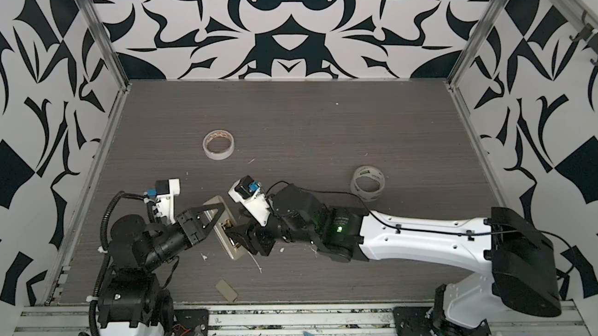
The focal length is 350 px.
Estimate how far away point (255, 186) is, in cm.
62.9
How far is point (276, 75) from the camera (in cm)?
126.4
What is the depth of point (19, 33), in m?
0.766
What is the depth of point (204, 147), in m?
1.030
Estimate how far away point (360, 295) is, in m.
0.802
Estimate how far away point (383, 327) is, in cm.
76.6
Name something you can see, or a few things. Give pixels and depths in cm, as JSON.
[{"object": "grey battery cover", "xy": [221, 286], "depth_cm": 81.1}, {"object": "white masking tape roll", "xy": [218, 144], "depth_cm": 105.2}]
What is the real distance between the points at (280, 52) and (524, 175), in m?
0.791
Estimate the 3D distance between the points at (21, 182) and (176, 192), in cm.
38.4
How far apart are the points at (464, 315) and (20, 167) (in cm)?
95.7
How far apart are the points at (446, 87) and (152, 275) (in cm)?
111.1
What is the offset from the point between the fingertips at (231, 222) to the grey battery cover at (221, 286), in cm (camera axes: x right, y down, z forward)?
-3.4, 17.4, 8.3
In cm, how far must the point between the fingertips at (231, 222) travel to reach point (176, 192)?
13.1
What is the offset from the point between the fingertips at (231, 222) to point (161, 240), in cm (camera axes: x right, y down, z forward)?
-12.1, 0.8, -8.2
